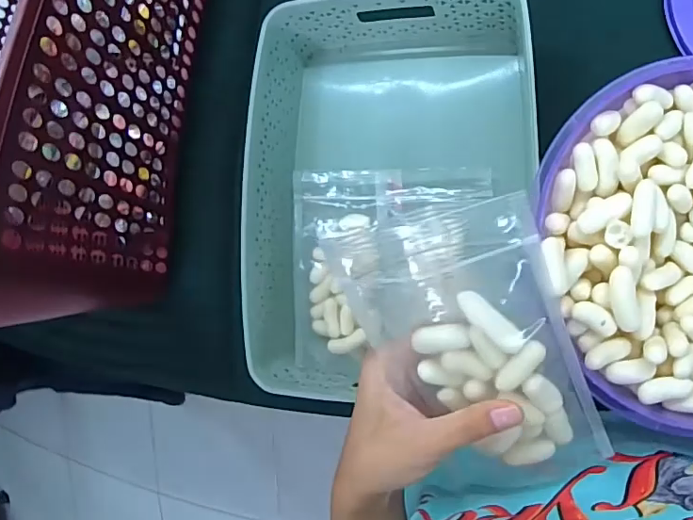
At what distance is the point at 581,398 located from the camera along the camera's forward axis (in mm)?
267

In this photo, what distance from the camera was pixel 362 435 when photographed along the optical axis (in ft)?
0.950

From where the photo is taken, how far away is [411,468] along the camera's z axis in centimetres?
27.5

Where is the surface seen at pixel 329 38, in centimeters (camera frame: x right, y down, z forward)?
(-2.3, -19.8, 50.4)

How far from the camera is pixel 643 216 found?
0.264 meters

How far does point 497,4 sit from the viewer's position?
1.397 feet

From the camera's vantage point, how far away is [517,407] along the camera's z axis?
0.253m

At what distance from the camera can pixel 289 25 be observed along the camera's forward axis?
1.582 ft

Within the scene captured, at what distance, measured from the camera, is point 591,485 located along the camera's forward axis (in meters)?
0.280

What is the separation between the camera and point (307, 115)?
0.521 m
